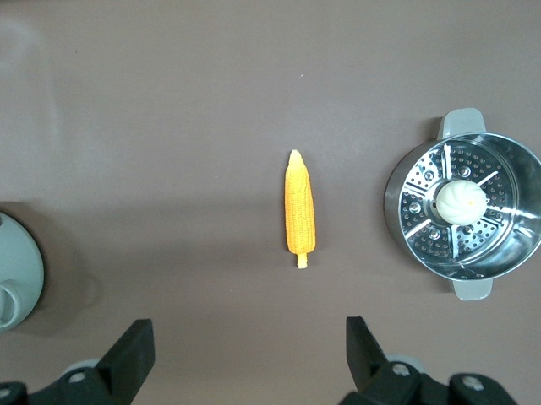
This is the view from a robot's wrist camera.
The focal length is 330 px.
pixel (178, 18) camera distance: 56.6 centimeters.
true distance pixel (123, 96) to pixel (265, 49): 26.6 centimeters.
pixel (123, 96) depth: 58.5 centimeters.
pixel (224, 186) depth (from camera): 59.5 centimeters.
